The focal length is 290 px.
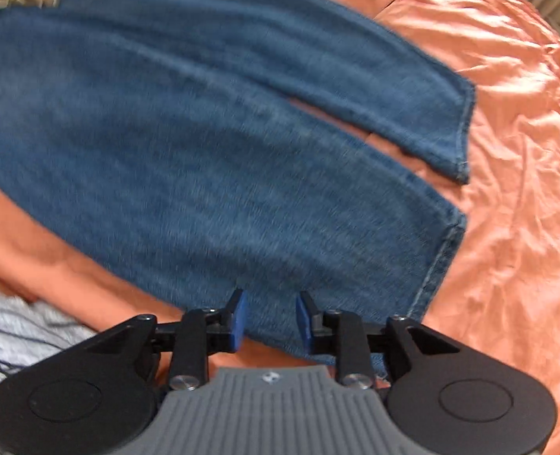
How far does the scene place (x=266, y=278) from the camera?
0.671 ft

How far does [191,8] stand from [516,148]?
45.5 centimetres

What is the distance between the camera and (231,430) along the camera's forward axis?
43 millimetres

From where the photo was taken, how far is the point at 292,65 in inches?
10.43

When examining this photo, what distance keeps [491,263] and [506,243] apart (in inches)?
1.38

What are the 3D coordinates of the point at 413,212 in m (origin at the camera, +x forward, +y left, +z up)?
(0.231, -0.112, 0.012)

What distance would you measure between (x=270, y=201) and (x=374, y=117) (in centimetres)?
13.4

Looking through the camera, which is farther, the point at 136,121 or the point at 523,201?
the point at 523,201

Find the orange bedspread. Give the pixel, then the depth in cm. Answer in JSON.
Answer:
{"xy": [511, 160], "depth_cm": 28.0}

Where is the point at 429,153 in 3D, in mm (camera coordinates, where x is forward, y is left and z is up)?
(258, -147, 72)

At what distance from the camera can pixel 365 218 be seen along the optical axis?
22.5 cm

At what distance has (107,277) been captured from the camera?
195mm

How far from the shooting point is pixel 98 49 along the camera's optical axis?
0.24 m

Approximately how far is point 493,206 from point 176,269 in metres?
0.32

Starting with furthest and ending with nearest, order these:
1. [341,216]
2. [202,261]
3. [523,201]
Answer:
1. [523,201]
2. [341,216]
3. [202,261]

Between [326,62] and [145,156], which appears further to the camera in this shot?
[326,62]

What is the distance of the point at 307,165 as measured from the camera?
22.7 cm

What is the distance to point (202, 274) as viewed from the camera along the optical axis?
0.20 m
